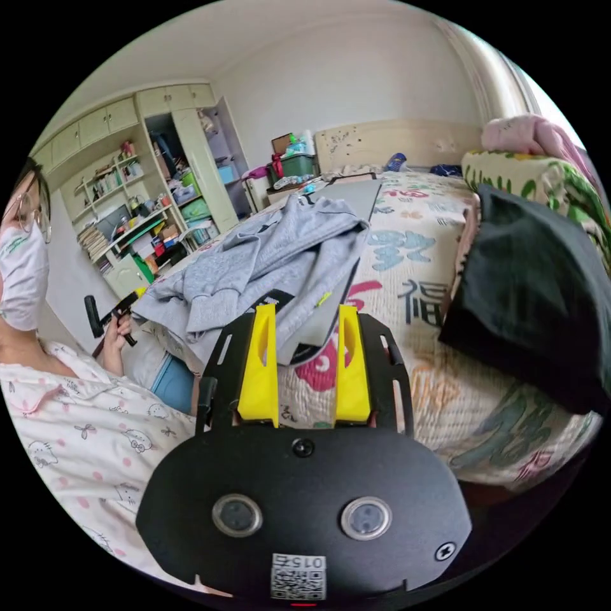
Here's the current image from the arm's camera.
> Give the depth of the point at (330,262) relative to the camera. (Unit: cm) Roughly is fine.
About 37 cm from the camera.
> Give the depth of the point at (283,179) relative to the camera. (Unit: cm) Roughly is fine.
About 239 cm from the camera.
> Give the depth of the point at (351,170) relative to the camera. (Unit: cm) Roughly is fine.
About 199 cm from the camera.
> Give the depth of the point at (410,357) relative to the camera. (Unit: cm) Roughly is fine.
About 21 cm from the camera.
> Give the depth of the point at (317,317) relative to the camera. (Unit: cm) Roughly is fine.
About 28 cm from the camera.
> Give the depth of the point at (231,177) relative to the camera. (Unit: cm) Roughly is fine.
About 299 cm from the camera.
